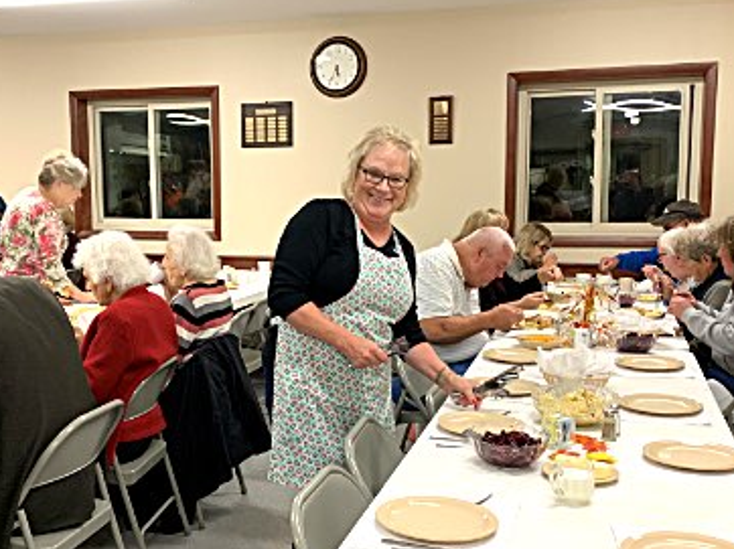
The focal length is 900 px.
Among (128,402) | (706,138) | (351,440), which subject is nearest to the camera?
(351,440)

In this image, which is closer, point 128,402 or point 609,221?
point 128,402

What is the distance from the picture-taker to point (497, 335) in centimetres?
436

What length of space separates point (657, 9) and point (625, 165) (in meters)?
1.05

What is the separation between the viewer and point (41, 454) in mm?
2430

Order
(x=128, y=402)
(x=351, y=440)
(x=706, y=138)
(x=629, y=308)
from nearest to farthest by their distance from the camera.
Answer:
(x=351, y=440) < (x=128, y=402) < (x=629, y=308) < (x=706, y=138)

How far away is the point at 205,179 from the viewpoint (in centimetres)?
713

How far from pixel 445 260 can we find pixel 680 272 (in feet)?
5.94

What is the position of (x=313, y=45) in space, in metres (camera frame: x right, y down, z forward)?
(-0.40, -1.67, 6.60)

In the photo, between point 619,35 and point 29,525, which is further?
point 619,35

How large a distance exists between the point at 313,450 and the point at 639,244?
434cm

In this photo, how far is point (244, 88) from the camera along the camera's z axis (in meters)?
6.75

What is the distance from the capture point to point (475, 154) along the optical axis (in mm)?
6436

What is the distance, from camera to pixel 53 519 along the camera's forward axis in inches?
102

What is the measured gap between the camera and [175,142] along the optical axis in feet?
23.5

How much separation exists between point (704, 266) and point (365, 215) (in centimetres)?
305

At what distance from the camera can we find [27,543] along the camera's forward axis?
2.44 meters

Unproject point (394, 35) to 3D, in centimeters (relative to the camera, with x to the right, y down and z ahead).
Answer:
(19, -169, 647)

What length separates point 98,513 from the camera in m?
2.75

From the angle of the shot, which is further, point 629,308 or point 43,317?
point 629,308

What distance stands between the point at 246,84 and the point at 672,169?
3.11 m

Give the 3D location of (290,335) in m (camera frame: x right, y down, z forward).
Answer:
(-0.22, 0.18, 2.60)

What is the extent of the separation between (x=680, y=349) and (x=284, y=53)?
12.9 ft
